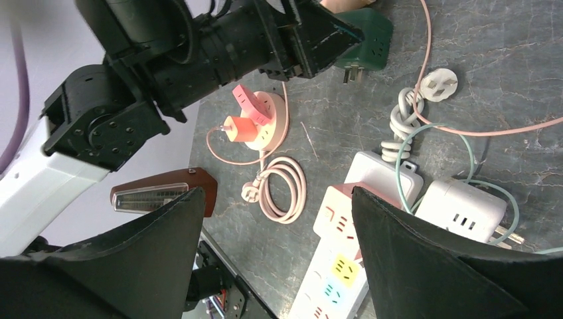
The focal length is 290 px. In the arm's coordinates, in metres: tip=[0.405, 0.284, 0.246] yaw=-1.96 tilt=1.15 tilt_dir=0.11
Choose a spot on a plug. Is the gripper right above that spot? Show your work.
Plug: at (439, 84)
Going straight down, the gripper lands at: (435, 182)
Gap right in the image ≈ 0.015 m
Gap up in the image ≈ 0.099 m
Image right, in the arm's axes = (cos(yaw), sin(yaw)) = (cos(-1.96), sin(-1.96)) = (-0.379, -0.925)
Image up, in the arm's axes = (-sin(yaw), cos(yaw)) = (0.925, -0.379)
Move = gap right · image right + gap up · image up = 0.015 · (-0.379, -0.925) + 0.099 · (0.925, -0.379) = (0.086, -0.051) m
Goal = tip + move = (0.405, 0.284) + (0.086, -0.051) = (0.491, 0.233) m
Distance to move = √(0.086² + (-0.051)²) = 0.100 m
Lined up (within 0.02 m)? 0.100 ≥ 0.02, so no
